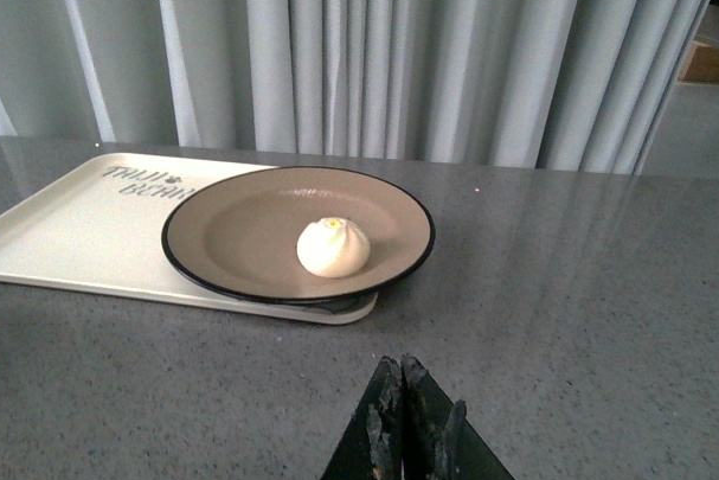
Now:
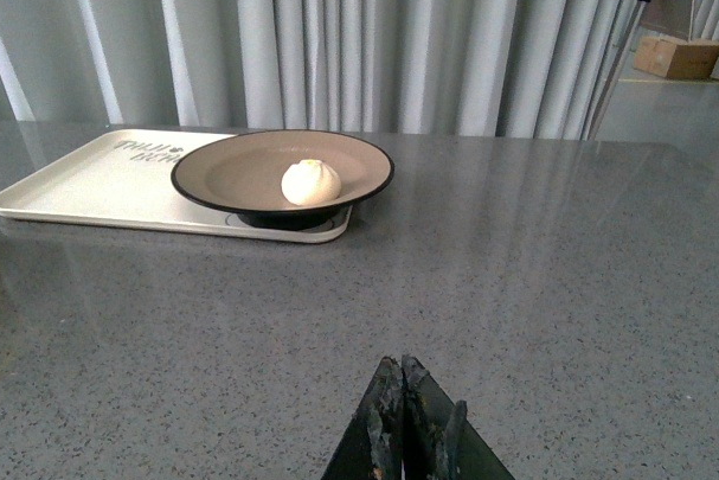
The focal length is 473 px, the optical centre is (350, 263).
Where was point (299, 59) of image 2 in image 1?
[316, 76]
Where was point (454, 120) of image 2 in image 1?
[489, 145]
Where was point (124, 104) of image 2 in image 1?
[117, 119]
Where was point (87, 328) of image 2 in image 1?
[42, 464]
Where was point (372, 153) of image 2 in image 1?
[405, 204]
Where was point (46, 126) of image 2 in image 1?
[28, 143]
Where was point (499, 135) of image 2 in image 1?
[540, 166]
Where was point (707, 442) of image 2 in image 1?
out of view
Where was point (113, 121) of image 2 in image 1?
[104, 138]
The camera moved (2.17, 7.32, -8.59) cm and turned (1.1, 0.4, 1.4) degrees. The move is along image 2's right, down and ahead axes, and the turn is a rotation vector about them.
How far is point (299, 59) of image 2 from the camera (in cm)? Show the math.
Same point in image 1: (316, 76)
Lens distortion: small
Without the rotation = (316, 76) rotated by (-1.1, -0.4, -1.4) degrees = (309, 87)
Disparity in y = 87 − 59 = 28 px
Pixels from centre = 87 − 263 = -176 px
Depth = (focal length × move down − pixels from centre × move ahead) ÷ disparity = (473 × 7.32 − (-176) × (-8.59)) ÷ 28 = (3462.36 − 1511.84) ÷ 28 = 1950.52 ÷ 28 = 69.7 cm
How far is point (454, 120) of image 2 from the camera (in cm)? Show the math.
Same point in image 1: (489, 145)
Lens distortion: small
Without the rotation = (489, 145) rotated by (-1.1, -0.4, -1.4) degrees = (482, 152)
Disparity in y = 152 − 120 = 32 px
Pixels from centre = 152 − 263 = -111 px
Depth = (focal length × move down − pixels from centre × move ahead) ÷ disparity = (473 × 7.32 − (-111) × (-8.59)) ÷ 32 = (3462.36 − 953.49) ÷ 32 = 2508.87 ÷ 32 = 78.4 cm
